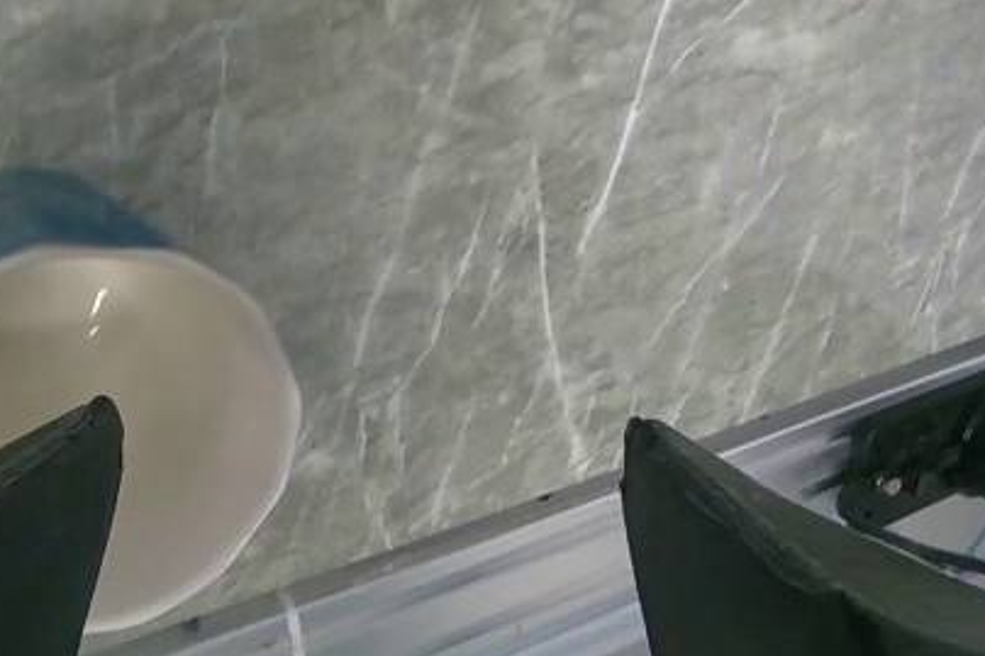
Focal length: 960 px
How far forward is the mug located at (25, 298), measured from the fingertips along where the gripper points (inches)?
~3.7 in.
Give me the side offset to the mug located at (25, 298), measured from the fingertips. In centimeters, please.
10.5 cm to the left.
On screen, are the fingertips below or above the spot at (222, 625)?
Above.
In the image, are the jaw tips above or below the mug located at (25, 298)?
Below.
